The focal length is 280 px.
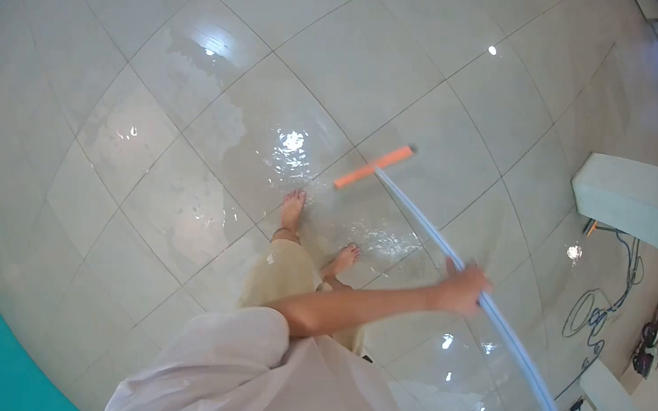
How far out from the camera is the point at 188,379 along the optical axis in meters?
0.162

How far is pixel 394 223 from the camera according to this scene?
1314 mm

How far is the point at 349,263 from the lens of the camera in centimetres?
130.6

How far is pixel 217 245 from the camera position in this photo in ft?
4.201

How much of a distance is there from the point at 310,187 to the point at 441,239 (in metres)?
0.794

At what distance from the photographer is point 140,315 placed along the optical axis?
1301 mm

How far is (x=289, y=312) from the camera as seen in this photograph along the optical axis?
34.8 centimetres

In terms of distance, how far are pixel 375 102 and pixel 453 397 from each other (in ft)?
7.193

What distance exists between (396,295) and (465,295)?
12.6 centimetres

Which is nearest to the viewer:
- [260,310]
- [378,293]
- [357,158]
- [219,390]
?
[219,390]

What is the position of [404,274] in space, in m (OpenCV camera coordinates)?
(0.386, 0.342, 1.318)

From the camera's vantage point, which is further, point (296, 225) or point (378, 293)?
point (296, 225)

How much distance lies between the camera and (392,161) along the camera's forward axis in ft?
3.922

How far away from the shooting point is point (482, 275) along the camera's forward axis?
40.2 centimetres

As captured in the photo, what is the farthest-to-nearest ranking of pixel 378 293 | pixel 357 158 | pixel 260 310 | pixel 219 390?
pixel 357 158
pixel 378 293
pixel 260 310
pixel 219 390

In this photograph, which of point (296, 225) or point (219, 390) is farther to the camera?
point (296, 225)

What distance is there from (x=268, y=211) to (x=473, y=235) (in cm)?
108.4

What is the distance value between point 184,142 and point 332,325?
1177 mm

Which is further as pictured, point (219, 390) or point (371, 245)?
point (371, 245)

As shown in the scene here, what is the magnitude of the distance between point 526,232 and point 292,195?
4.440ft

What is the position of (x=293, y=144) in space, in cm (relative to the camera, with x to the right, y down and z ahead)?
(-15.9, -27.5, 121.9)

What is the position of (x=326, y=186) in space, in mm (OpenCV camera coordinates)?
(-11, -87, 1256)

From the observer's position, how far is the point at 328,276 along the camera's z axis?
1.220 meters
